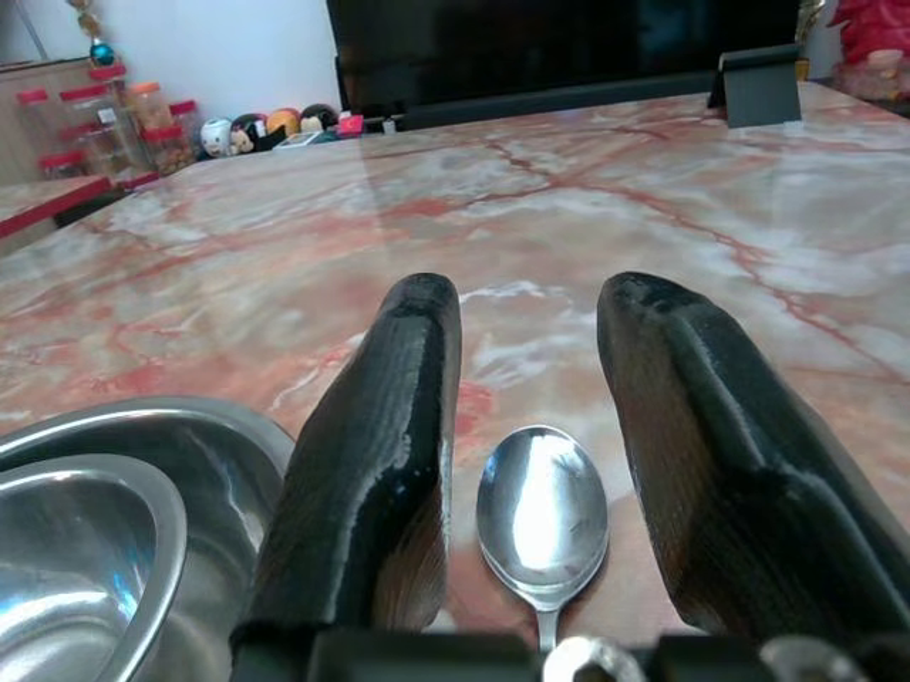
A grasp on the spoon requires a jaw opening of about 40 mm.
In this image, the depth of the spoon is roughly 173 mm.
